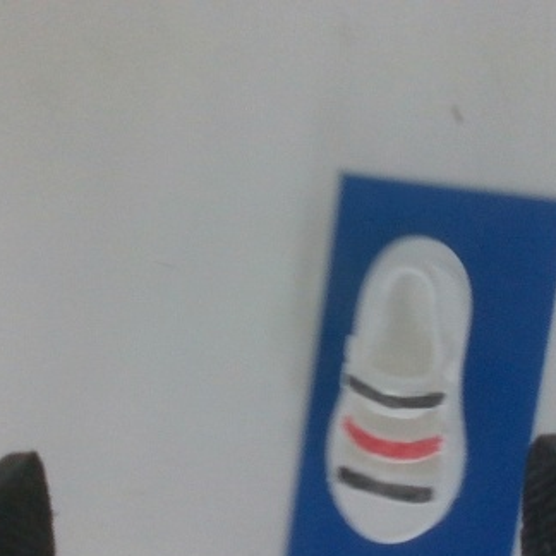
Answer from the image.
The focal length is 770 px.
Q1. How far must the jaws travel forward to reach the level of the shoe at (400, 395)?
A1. 18.0 centimeters

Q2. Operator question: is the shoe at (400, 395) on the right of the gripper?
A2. yep

